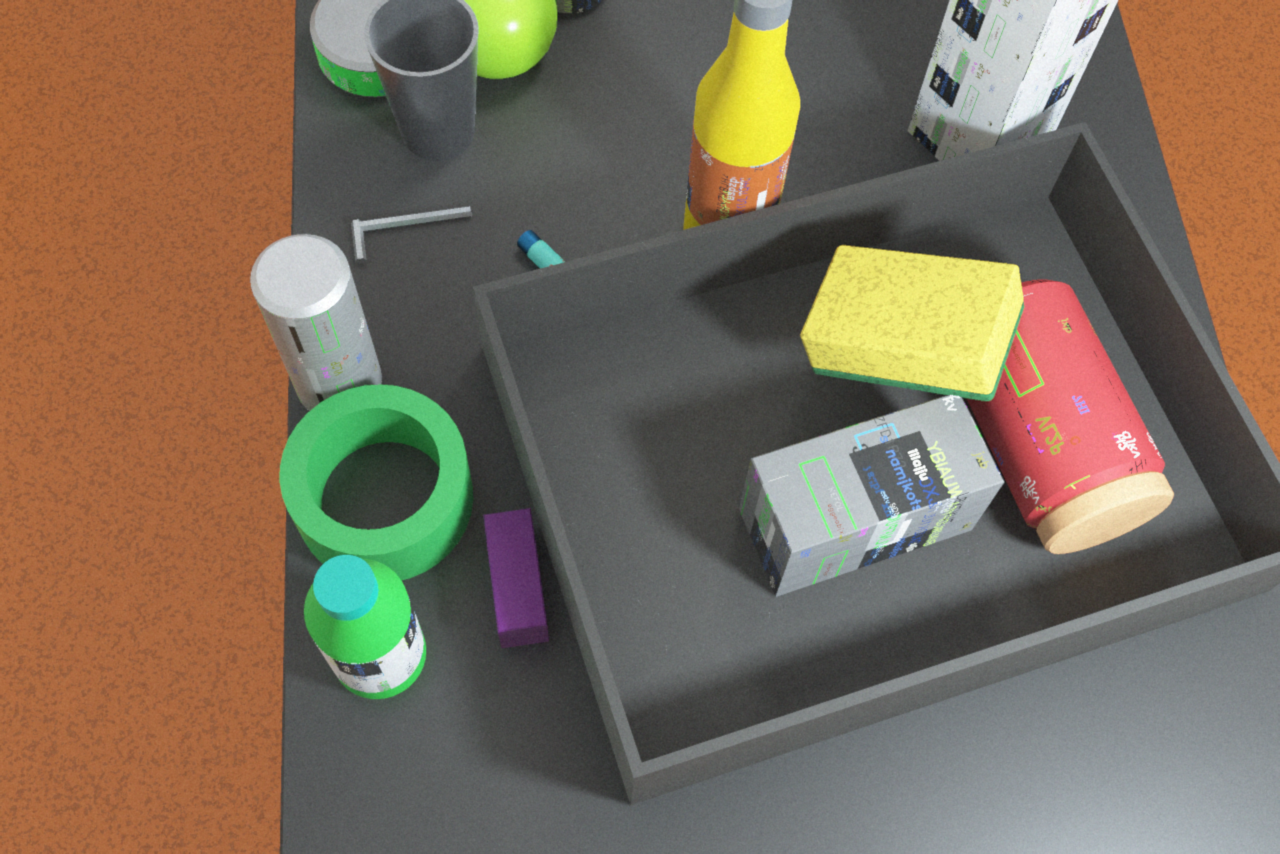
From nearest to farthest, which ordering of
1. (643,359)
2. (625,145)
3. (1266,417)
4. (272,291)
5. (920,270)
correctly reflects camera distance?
1. (272,291)
2. (920,270)
3. (643,359)
4. (625,145)
5. (1266,417)

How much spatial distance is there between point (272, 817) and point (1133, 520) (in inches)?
44.80

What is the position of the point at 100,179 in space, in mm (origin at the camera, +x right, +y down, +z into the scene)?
(-758, -348, 1975)

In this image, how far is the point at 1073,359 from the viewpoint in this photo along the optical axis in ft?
2.629

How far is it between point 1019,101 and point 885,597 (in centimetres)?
31.8

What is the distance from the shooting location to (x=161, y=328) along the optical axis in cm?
187.7

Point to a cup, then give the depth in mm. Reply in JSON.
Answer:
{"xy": [427, 46], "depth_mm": 924}

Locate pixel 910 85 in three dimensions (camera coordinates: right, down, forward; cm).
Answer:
(19.1, -24.1, 99.0)

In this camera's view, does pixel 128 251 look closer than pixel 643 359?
No

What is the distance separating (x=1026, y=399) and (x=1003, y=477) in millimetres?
76

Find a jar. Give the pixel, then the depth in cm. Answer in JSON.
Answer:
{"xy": [1070, 429], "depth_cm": 78.5}

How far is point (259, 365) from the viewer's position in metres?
1.858

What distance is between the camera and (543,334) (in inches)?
35.04

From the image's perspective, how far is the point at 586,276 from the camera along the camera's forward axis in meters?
0.844

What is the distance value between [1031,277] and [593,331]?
0.290 m

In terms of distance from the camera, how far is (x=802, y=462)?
2.551ft

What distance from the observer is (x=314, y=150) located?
3.127 feet

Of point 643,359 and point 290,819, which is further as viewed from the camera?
point 643,359

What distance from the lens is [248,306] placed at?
189.5cm
